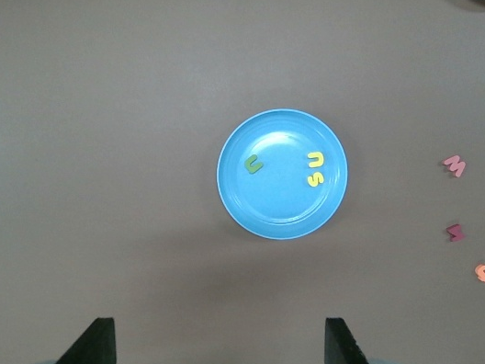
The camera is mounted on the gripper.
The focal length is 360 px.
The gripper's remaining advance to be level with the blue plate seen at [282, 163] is 40 centimeters.
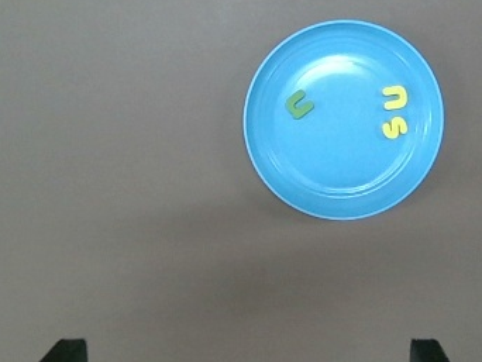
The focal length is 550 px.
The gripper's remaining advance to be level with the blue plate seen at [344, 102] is 40 centimeters.
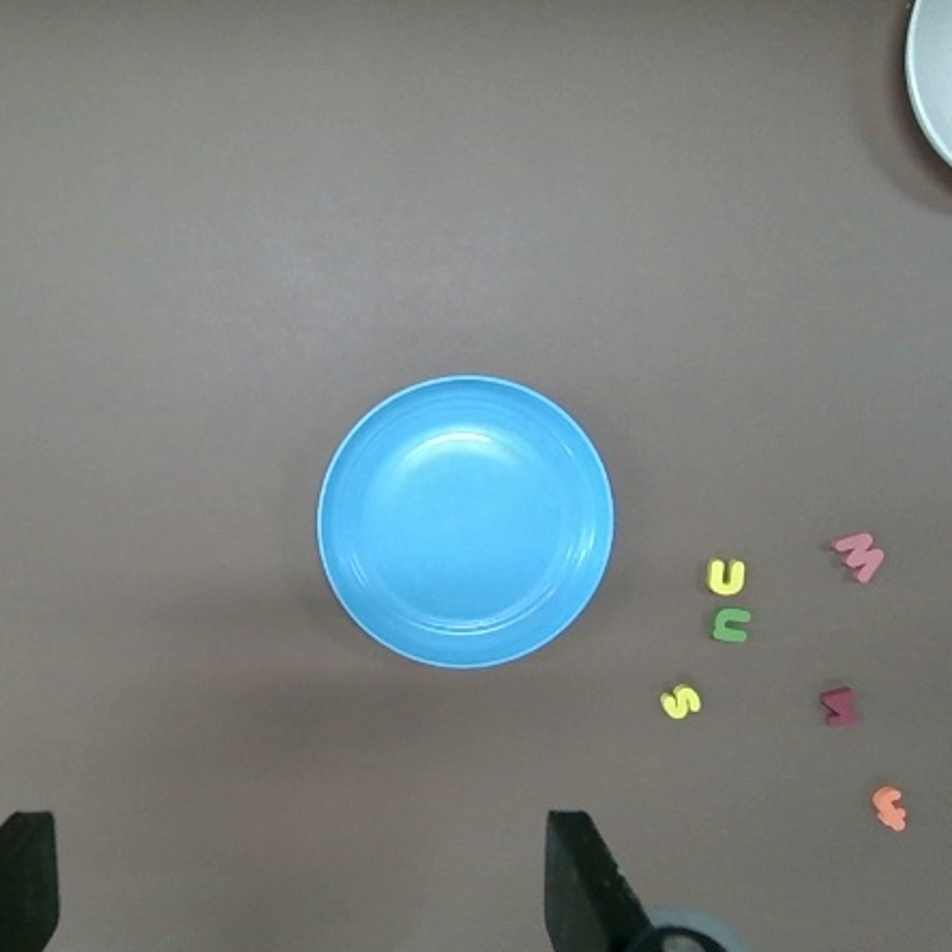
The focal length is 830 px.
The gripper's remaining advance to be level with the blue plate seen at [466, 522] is 41 centimeters.
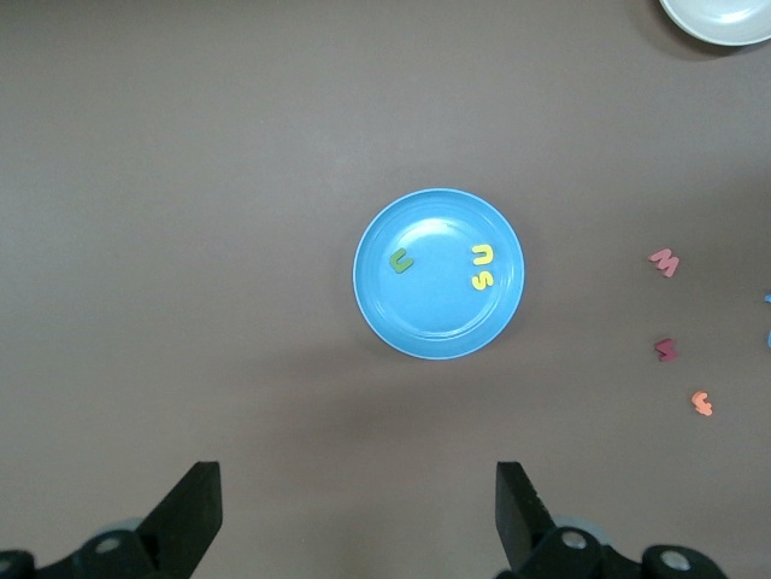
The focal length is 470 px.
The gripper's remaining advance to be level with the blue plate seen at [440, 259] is 40 centimeters.
